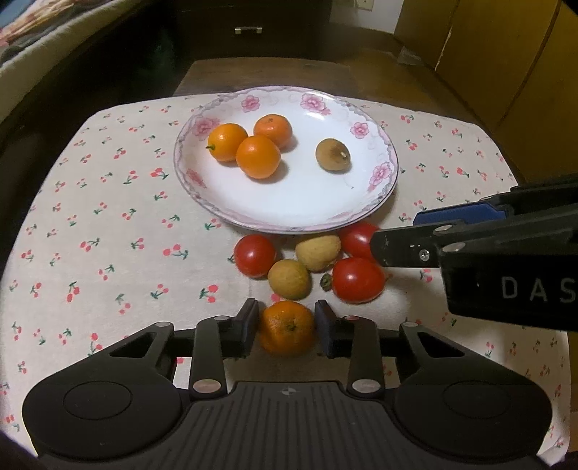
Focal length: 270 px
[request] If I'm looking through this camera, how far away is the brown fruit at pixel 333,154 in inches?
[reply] 8 inches
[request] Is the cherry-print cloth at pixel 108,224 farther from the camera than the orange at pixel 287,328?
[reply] yes
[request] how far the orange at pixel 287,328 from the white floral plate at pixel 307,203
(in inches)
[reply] 4 inches
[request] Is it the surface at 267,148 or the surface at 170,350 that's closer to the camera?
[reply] the surface at 170,350
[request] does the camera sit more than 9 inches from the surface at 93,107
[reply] yes
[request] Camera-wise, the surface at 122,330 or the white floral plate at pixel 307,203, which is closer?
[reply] the surface at 122,330
